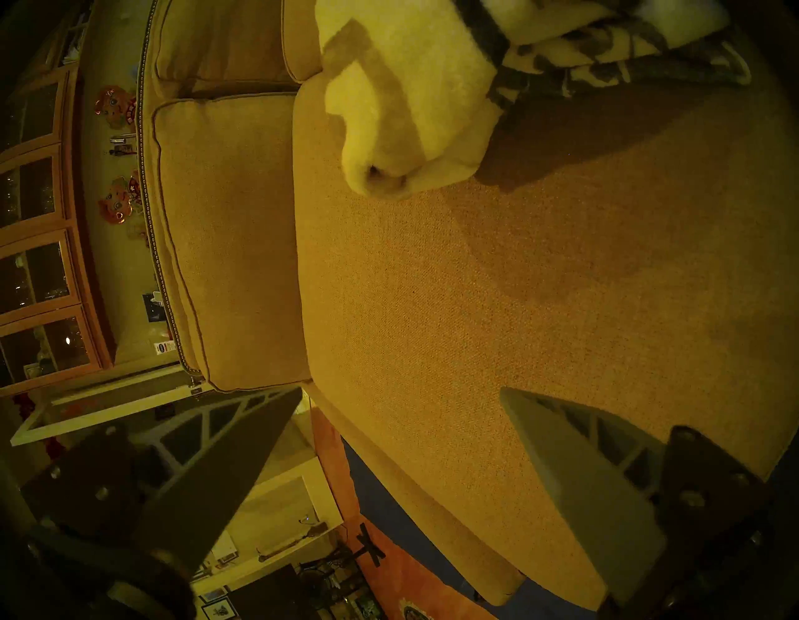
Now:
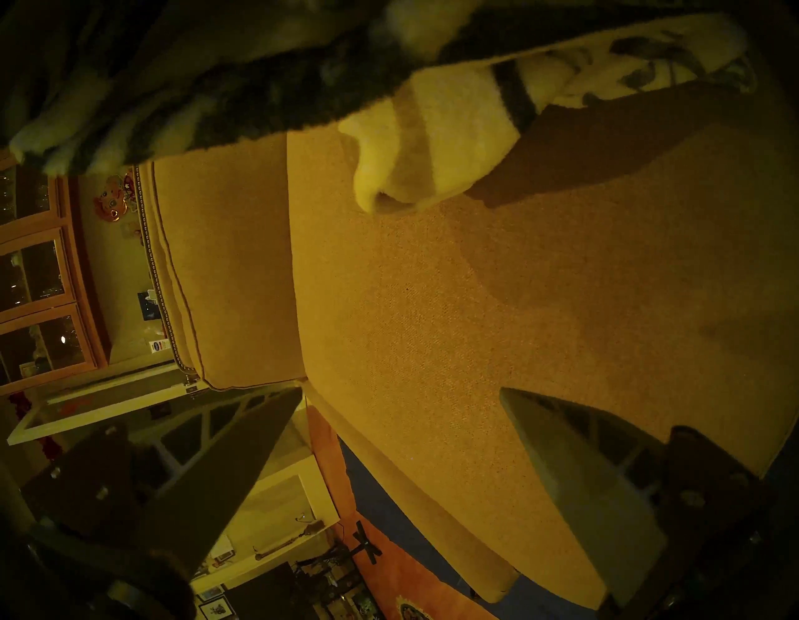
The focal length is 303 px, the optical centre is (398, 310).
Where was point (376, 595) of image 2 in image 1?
[379, 597]
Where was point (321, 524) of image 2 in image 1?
[325, 526]
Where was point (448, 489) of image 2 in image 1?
[454, 492]
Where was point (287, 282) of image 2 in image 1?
[293, 285]
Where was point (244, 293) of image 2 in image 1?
[250, 295]
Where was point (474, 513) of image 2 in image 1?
[479, 516]
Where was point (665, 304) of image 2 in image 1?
[672, 308]
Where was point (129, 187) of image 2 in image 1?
[134, 189]
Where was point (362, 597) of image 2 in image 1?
[366, 599]
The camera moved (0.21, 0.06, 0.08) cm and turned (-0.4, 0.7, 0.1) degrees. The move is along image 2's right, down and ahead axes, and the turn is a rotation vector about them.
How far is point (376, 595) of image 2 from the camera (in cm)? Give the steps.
In image 1: (379, 597)
Lens distortion: too large to triangulate
Estimated depth ≈ 293.4 cm
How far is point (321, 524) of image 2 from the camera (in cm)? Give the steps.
In image 1: (325, 526)
Lens distortion: too large to triangulate
Estimated depth ≈ 303.4 cm
